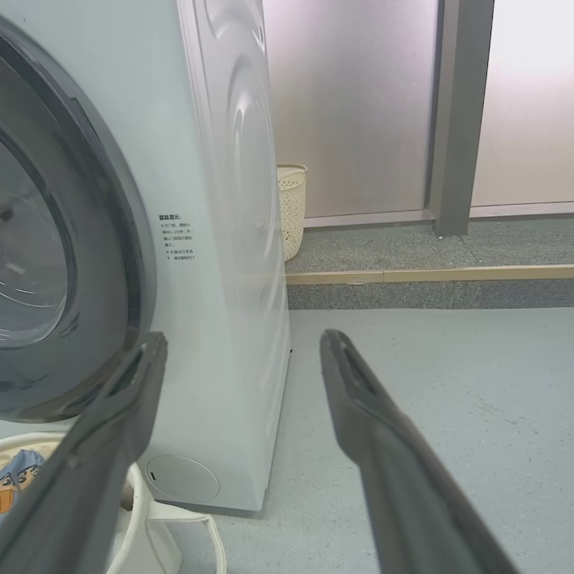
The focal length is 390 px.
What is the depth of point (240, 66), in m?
0.463
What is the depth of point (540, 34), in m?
0.998
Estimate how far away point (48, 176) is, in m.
0.353
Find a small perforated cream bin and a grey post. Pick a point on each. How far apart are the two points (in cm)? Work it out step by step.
Small perforated cream bin: pixel (292, 209), depth ≈ 106.6 cm
Grey post: pixel (456, 119), depth ≈ 105.0 cm
Difference in the image plane ≈ 50.9 cm
Depth difference = 106.6 − 105.0 = 1.6 cm
Total distance = √(difference in the image plane² + depth difference²) = √(50.9² + 1.6²) = 50.9 cm
